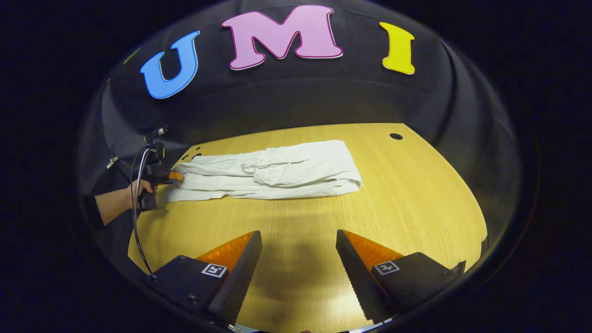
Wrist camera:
Tell me how far into the scene pixel <270, 119> sits, measured from the camera. Measure in m. Round it. 0.55
Give the 3D distance separating pixel <265, 211> and pixel <346, 100>. Measure in m. Round it. 0.52
Depth reading at pixel <247, 187> (m)? Round it. 0.37
Work out which of pixel <346, 100> and pixel <265, 211> is closer to the camera. pixel <265, 211>
Pixel <385, 86> is how far from the camera (m)? Round it. 0.41
Find the distance between pixel <270, 119> and pixel <235, 117>. Measure in m. Round it. 0.14
So how far away from us is pixel <235, 117> in this picture (m)? Round it. 0.53
